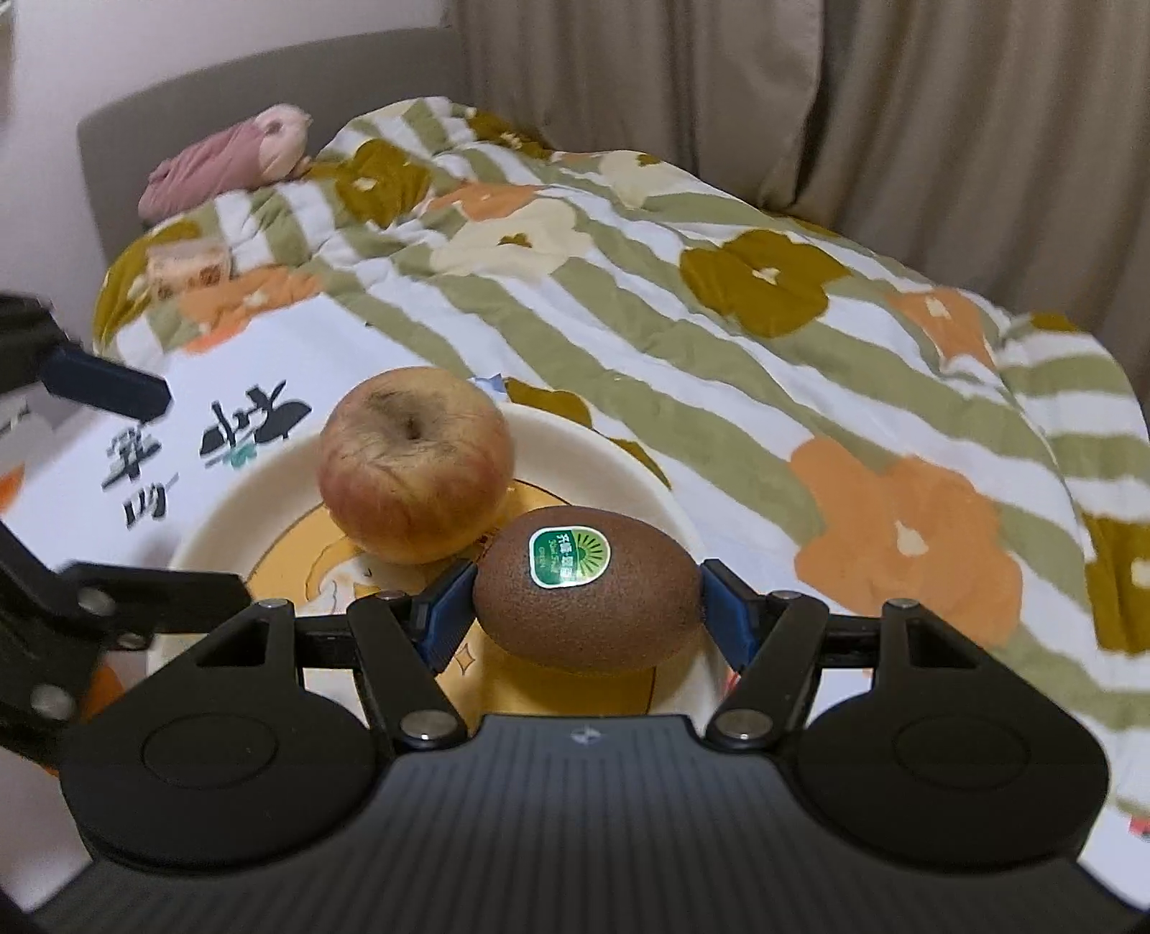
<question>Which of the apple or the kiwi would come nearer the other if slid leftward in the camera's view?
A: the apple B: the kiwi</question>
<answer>B</answer>
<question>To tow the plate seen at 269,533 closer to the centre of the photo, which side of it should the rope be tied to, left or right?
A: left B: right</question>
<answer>B</answer>
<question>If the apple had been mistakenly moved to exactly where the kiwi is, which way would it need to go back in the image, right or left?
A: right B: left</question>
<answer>B</answer>
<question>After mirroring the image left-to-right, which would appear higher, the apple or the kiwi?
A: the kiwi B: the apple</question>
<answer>B</answer>
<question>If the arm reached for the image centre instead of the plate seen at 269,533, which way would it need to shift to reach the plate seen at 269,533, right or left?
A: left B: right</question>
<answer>A</answer>
